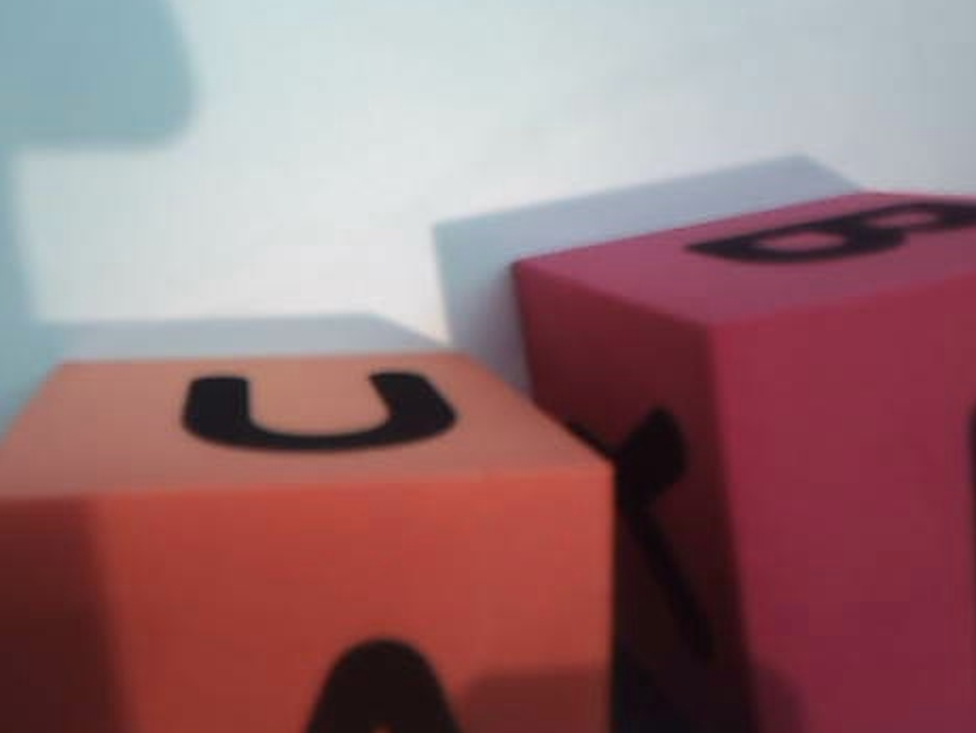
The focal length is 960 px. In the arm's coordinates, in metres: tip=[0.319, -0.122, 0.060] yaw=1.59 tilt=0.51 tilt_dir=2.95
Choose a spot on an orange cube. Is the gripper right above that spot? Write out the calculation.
Orange cube: at (238, 553)
Spot straight below the gripper: (258, 633)
Offset right in the picture ≈ -0.003 m
Offset up in the picture ≈ 0.015 m
Picture right, in the arm's axes = (cos(yaw), sin(yaw)) = (cos(1.59), sin(1.59)) = (-0.019, 1.000)
Picture up, in the arm's axes = (-sin(yaw), cos(yaw)) = (-1.000, -0.019)
Move = offset right × picture right + offset up × picture up = -0.003 × (-0.019, 1.000) + 0.015 × (-1.000, -0.019) = (-0.015, -0.003) m
New position = tip + move = (0.319, -0.122) + (-0.015, -0.003) = (0.304, -0.125) m
Length of the move = √((-0.015)² + (-0.003)²) = 0.015 m
Lined up (within 0.02 m)? 0.015 < 0.02, so yes
